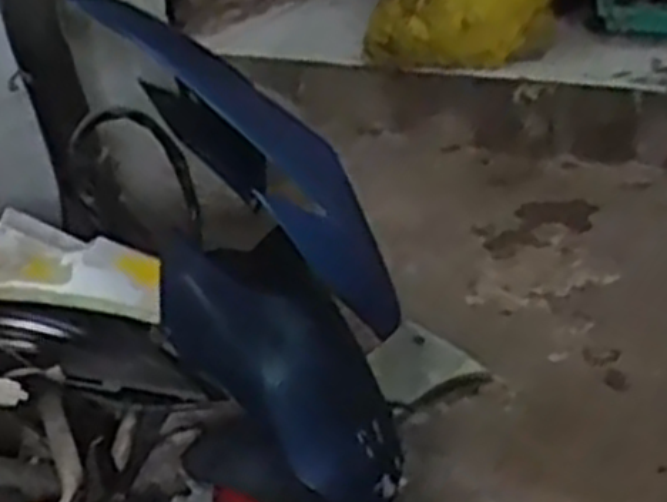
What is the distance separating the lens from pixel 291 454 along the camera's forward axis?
898 millimetres

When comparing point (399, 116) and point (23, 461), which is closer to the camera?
point (23, 461)

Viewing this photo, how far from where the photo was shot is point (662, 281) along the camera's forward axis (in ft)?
4.158

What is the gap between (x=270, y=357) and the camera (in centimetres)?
93.0

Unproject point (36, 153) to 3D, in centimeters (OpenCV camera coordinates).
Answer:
(-34.0, -11.1, 122.3)

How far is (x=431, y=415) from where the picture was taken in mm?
1087

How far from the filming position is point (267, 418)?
0.908 meters

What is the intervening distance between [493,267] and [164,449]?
0.488 metres

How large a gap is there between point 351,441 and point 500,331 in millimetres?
381

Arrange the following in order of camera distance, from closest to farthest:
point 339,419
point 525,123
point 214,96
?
point 339,419 < point 214,96 < point 525,123

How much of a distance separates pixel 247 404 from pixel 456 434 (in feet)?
0.795

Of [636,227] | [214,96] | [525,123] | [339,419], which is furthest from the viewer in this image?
[525,123]

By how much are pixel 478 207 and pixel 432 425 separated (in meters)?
0.477

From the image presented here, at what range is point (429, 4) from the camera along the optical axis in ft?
5.176

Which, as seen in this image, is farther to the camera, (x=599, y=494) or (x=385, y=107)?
(x=385, y=107)

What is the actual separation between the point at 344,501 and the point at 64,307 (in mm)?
315

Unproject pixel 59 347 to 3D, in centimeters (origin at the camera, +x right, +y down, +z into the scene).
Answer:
(-25.0, 8.8, 96.2)

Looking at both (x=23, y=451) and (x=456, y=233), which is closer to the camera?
(x=23, y=451)

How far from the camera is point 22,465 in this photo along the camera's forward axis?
97.1 cm

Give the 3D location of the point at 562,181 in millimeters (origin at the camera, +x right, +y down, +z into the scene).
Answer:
(326, -98, 1533)

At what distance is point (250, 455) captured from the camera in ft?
3.033

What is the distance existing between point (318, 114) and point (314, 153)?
67.7 cm

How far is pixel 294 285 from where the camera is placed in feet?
3.343
